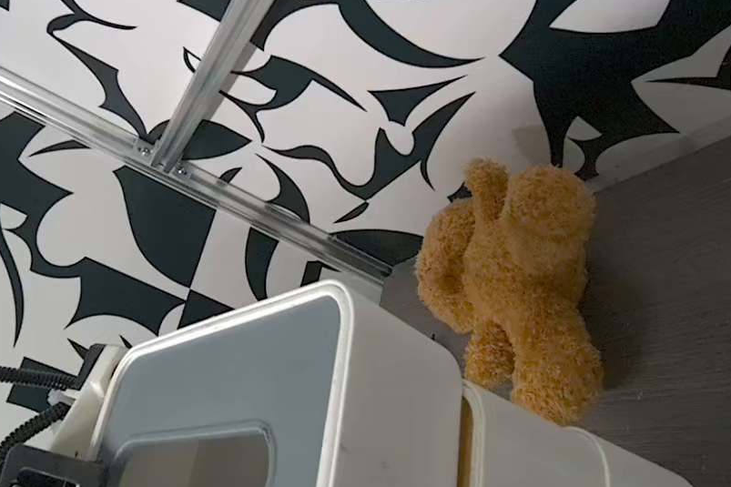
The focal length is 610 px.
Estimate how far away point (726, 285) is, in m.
0.49
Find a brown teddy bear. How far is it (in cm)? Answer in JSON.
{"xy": [506, 218], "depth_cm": 52.7}
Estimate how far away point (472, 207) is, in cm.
69.4
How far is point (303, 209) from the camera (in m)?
0.96
